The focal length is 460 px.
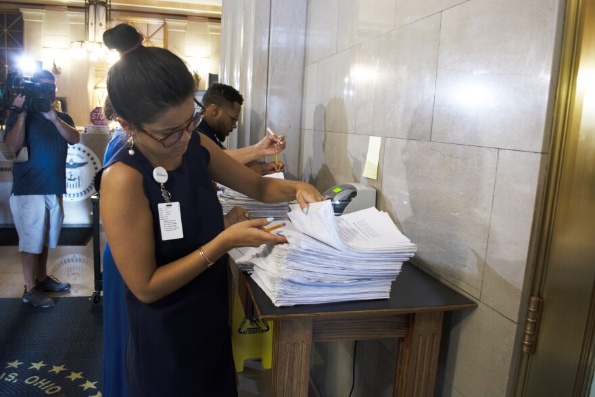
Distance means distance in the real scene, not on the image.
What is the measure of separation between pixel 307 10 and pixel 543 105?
2.17 m

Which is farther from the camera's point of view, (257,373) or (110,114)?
(257,373)

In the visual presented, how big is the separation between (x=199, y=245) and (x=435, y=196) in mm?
735

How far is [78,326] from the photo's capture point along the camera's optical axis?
318 centimetres

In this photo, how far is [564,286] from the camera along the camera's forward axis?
40.3 inches

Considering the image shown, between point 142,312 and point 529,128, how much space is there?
1.06 meters

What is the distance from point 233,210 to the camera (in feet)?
5.19

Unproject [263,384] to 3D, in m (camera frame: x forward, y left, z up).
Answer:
(2.66, 0.20, -1.08)

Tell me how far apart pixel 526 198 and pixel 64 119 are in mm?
3710

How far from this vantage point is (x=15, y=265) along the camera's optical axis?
4273 mm

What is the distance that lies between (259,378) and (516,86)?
2230 mm

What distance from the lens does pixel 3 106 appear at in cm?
346

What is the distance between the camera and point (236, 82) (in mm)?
3160

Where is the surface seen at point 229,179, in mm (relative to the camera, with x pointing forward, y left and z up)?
(1537, 227, 63)

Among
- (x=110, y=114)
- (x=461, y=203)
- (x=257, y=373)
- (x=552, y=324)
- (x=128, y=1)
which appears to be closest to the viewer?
(x=552, y=324)

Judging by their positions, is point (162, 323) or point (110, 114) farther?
point (110, 114)

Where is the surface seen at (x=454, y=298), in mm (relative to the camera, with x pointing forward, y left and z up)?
(1278, -435, -278)

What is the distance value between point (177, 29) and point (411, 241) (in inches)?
410

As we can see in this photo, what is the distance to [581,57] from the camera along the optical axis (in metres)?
0.96

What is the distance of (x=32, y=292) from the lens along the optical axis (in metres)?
3.45

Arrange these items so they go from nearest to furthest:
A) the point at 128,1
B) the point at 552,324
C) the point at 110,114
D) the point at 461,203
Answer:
the point at 552,324 → the point at 461,203 → the point at 110,114 → the point at 128,1

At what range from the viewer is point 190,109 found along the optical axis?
1156 mm

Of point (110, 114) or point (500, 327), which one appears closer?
point (500, 327)
